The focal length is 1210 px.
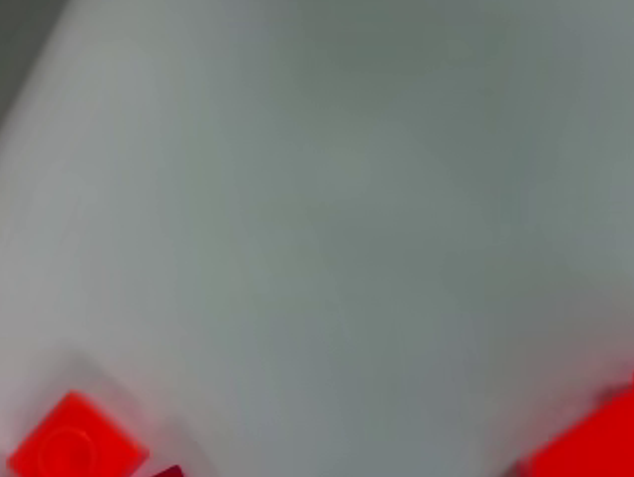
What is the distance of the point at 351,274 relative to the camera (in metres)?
0.206

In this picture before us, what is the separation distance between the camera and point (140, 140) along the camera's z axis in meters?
0.211

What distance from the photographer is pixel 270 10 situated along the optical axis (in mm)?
215

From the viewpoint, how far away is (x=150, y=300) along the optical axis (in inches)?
8.08

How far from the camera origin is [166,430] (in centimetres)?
20.1

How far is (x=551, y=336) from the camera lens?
20.3cm

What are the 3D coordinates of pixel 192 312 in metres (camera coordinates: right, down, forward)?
(-0.021, 0.012, 0.205)

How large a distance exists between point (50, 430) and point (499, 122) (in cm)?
9.1

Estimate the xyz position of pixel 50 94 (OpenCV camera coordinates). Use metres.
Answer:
(-0.046, -0.025, 0.212)

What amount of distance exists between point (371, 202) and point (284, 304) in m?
0.023

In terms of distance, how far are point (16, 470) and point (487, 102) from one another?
0.326ft

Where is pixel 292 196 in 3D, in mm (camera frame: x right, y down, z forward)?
(-4, -7, 208)

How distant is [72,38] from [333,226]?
0.056 m

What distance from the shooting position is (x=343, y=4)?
0.215m

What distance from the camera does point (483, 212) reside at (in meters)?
0.207

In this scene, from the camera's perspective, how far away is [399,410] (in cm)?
20.1

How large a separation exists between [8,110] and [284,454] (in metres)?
0.072

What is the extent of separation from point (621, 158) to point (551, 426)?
0.156 feet
